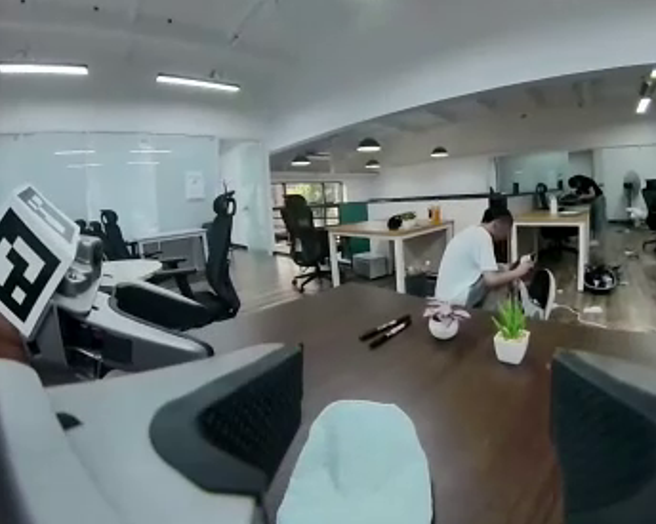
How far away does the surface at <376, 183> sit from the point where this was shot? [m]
The z-distance from the camera to the surface at <376, 183> is 5.61 m.
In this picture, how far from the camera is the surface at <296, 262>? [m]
The camera sees the surface at <296, 262> at a depth of 3.50 m.
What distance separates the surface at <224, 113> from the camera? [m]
The camera's distance to the surface at <224, 113> comes out to 5.00 m.
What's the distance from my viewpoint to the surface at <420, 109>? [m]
The surface at <420, 109> appears at a camera distance of 2.96 m.
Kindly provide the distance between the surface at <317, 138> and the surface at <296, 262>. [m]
Measured point to point, the surface at <317, 138> and the surface at <296, 262> are 2.18 m apart.
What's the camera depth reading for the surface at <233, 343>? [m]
The estimated depth of the surface at <233, 343> from the camera is 0.70 m.
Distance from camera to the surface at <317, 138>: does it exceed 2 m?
Yes
